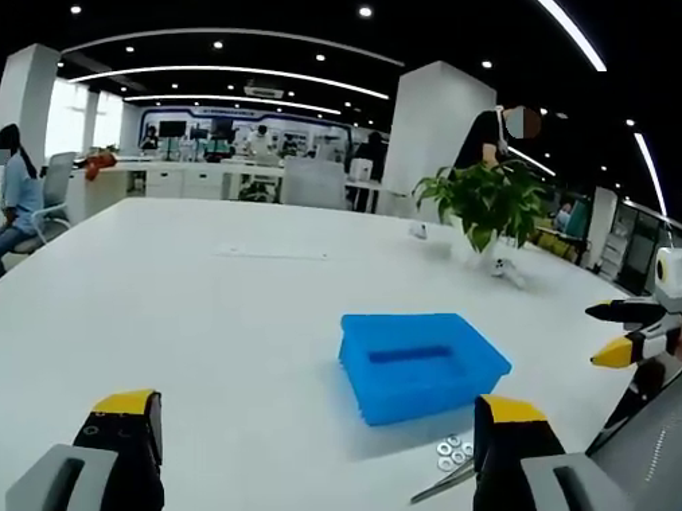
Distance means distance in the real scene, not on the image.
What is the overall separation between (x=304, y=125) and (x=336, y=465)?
547.8cm

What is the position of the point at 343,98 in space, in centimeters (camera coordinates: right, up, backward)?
(9.3, 299.1, -483.4)

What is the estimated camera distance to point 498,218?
2.164ft

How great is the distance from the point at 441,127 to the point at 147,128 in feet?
18.16

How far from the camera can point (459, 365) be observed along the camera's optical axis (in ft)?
1.05

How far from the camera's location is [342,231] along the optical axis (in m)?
0.85

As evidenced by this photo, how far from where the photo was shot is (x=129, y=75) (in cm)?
350.5

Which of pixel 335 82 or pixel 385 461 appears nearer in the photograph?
pixel 385 461

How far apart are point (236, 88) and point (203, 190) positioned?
368.6 cm

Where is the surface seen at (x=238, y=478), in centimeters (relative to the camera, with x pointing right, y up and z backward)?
(-7.1, -16.1, -14.8)

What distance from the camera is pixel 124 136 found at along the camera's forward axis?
4.38 meters

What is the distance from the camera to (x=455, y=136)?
2.83 m

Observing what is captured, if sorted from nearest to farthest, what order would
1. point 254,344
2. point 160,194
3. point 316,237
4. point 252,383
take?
point 252,383 < point 254,344 < point 316,237 < point 160,194

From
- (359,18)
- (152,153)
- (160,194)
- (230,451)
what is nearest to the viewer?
(230,451)

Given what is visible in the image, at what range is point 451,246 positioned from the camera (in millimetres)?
956

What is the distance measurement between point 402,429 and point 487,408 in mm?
171

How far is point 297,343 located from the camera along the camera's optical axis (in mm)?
322

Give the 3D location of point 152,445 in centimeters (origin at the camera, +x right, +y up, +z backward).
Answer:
(-5.9, -6.1, -6.0)

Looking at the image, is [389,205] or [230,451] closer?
[230,451]

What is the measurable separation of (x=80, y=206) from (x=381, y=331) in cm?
296.2

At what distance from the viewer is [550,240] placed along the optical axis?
1574mm

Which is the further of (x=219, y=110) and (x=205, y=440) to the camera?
(x=219, y=110)

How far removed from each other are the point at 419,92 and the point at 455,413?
11.831 ft
